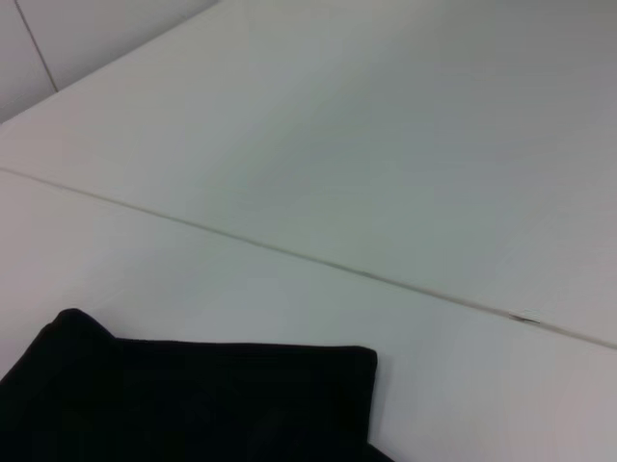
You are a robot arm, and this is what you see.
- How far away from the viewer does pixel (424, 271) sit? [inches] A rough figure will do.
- 16 inches
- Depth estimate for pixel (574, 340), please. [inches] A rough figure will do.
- 14 inches
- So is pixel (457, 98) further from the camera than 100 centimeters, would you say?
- no
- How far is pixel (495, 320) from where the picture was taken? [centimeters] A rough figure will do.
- 37 centimeters
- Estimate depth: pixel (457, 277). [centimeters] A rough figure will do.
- 40 centimeters
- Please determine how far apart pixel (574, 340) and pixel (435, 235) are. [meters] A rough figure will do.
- 0.13 meters
